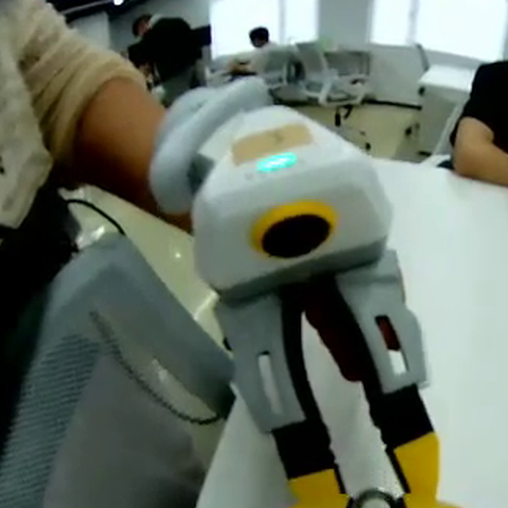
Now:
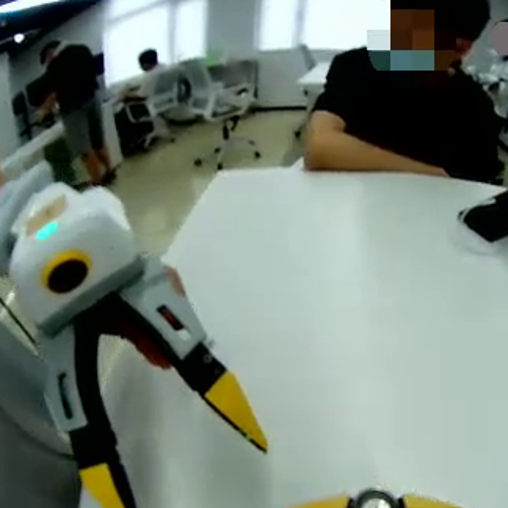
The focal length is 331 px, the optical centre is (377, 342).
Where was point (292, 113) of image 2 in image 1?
[404, 110]
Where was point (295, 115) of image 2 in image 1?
[406, 113]
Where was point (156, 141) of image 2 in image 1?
hidden
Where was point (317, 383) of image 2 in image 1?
[486, 391]
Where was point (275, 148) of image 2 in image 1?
[386, 142]
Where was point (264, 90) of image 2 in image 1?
[376, 83]
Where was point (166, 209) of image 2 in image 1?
hidden
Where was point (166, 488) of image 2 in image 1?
hidden
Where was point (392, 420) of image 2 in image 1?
out of view
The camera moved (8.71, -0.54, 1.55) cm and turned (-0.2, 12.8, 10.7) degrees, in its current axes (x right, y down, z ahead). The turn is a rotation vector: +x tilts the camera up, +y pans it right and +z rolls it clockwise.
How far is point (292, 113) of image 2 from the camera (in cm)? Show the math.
Match in image 1: (404, 110)
Lens distortion: too large to triangulate
Depth by eye ≈ 341.1 cm
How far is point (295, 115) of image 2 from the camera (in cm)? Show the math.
Match in image 1: (406, 113)
Lens distortion: too large to triangulate
Depth by eye ≈ 337.8 cm
